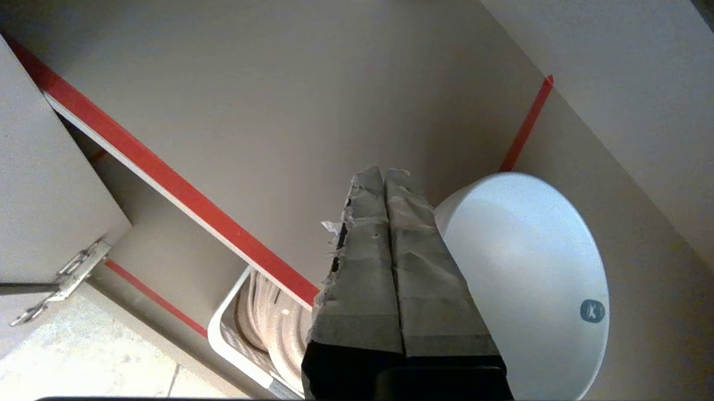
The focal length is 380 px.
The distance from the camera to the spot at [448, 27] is 11.4 inches.
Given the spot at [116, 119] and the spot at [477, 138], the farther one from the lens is the spot at [477, 138].
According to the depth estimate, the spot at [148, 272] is 20.8 inches from the camera.
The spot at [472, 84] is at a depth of 11.4 inches.
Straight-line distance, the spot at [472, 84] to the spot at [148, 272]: 19.3 inches.
